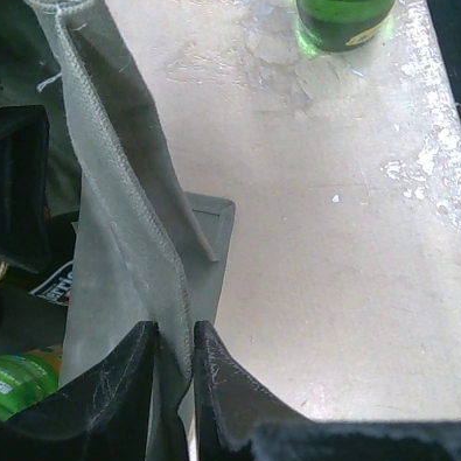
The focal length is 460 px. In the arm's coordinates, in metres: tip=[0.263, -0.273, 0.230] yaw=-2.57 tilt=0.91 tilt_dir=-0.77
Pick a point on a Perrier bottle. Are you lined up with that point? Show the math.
Perrier bottle: at (342, 6)
Spot straight below the gripper: (174, 332)
Offset right in the image ~ 0.060 m
Offset up in the image ~ 0.188 m
Image right, in the arm's axes = (cos(yaw), sin(yaw)) = (cos(-2.57), sin(-2.57)) = (-0.841, -0.541)
Image up, in the arm's axes = (-sin(yaw), cos(yaw)) = (0.541, -0.841)
Move = offset right * image right + offset up * image up = 0.060 * (-0.841, -0.541) + 0.188 * (0.541, -0.841) = (0.051, -0.191) m
New position = tip + move = (0.263, -0.273) + (0.051, -0.191) = (0.314, -0.464) m
Distance to move = sqrt(0.051**2 + (-0.191)**2) = 0.198 m
Lined up (within 0.02 m)? 0.198 >= 0.02, so no
